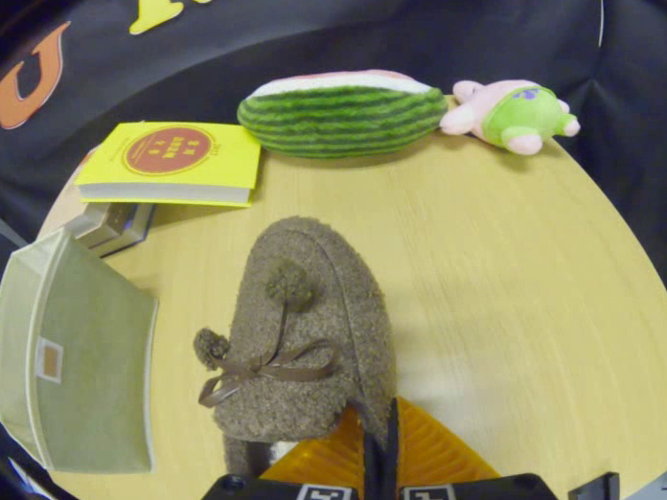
**Question:** What depth would a depth sensor at the camera report for the surface at (289, 352)?
Options: 4.4 cm | 8.8 cm | 6.2 cm | 12.4 cm
**Answer:** 12.4 cm

**Question:** i need the depth for the yellow book at (170, 160)
Options: 20.8 cm | 69.5 cm | 38.1 cm
**Answer:** 38.1 cm

**Question:** Less than 20 cm between the lens and the surface at (495, 58)?
Options: No | Yes
**Answer:** No

**Question:** Do you think the watermelon toy at (341, 117) or the fuzzy brown slipper at (305, 340) is closer to the camera?
Options: the fuzzy brown slipper | the watermelon toy
**Answer:** the fuzzy brown slipper

**Question:** Range to the wooden table at (526, 293)?
Options: 56.5 cm | 6.5 cm | 27.4 cm | 13.3 cm
**Answer:** 27.4 cm

**Question:** How far into the scene is the ribbon bow at (271, 370), counting from the camera?
Options: 11.9 cm | 6.3 cm
**Answer:** 11.9 cm

